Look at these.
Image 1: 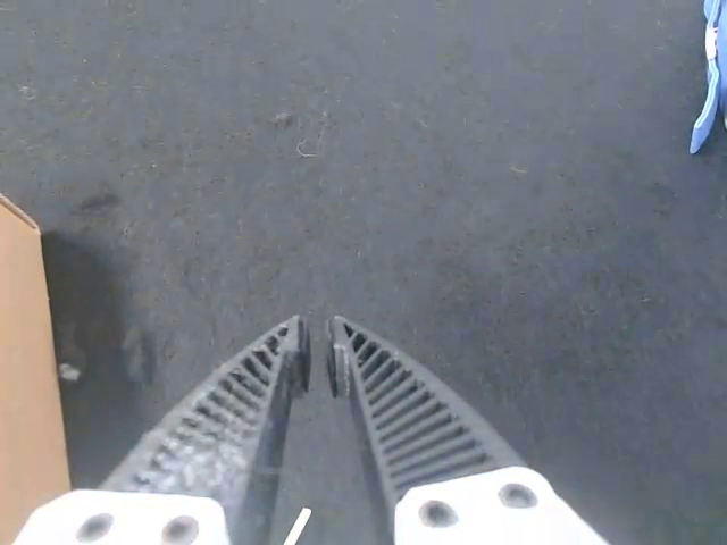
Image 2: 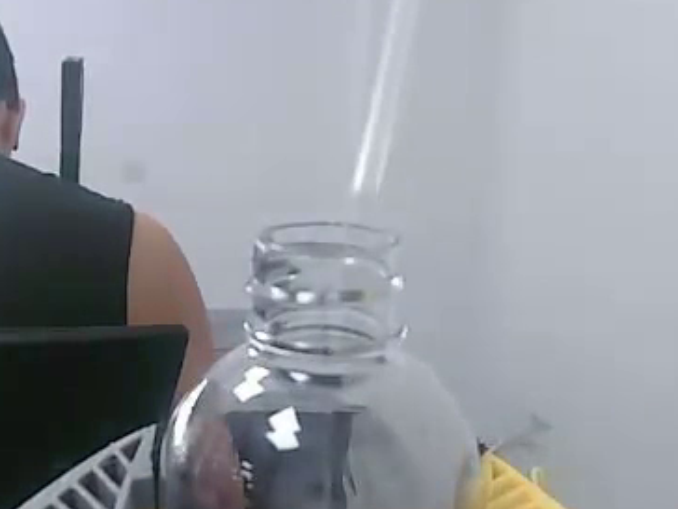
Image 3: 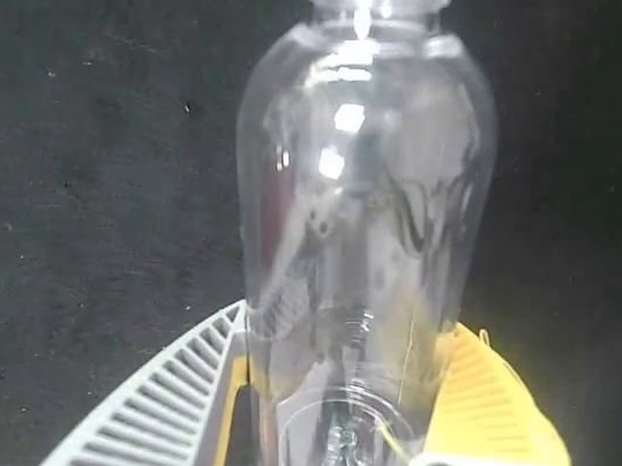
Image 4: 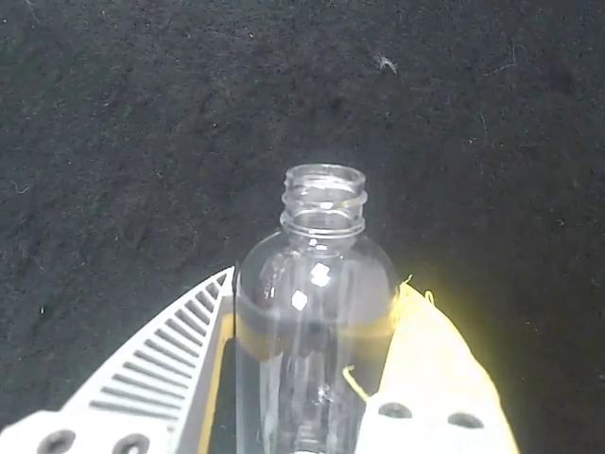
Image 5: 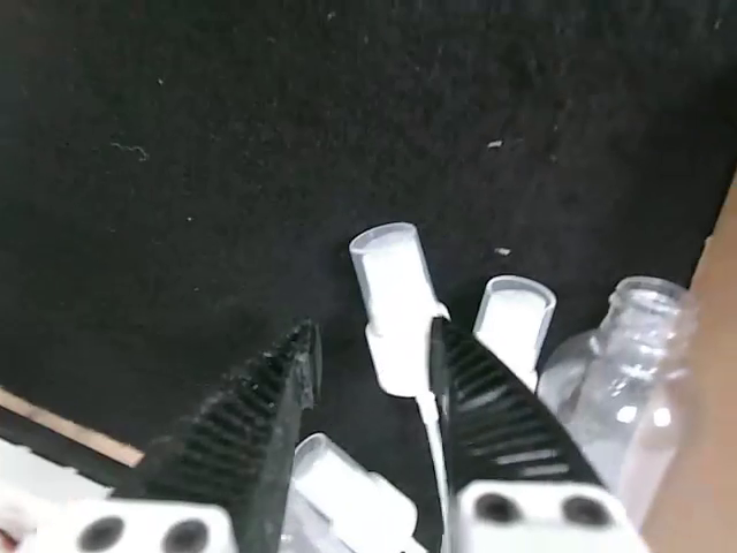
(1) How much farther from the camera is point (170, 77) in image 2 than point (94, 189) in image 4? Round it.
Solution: 182 cm
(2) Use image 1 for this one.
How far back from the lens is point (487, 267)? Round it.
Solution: 21 cm
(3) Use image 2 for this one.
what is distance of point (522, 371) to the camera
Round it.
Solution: 171 cm
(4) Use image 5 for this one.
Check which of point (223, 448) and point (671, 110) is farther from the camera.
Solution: point (671, 110)
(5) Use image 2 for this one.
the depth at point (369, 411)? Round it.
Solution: 11 cm
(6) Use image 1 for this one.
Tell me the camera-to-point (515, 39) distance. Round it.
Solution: 25 cm
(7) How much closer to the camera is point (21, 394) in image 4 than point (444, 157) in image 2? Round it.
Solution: 178 cm
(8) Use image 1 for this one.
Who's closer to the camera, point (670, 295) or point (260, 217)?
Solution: point (670, 295)
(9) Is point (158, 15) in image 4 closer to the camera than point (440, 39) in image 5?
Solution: no
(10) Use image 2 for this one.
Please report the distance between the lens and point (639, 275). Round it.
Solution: 140 cm
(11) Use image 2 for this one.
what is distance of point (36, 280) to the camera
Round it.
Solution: 66 cm
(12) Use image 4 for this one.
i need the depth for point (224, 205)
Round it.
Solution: 21 cm
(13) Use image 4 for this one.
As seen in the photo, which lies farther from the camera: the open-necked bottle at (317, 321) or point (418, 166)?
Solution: point (418, 166)
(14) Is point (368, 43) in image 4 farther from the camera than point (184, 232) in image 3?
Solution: yes
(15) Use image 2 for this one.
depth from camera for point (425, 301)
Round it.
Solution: 199 cm
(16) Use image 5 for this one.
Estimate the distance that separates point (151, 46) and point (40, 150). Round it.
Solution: 4 cm
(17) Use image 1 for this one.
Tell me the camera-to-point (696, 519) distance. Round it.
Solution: 17 cm
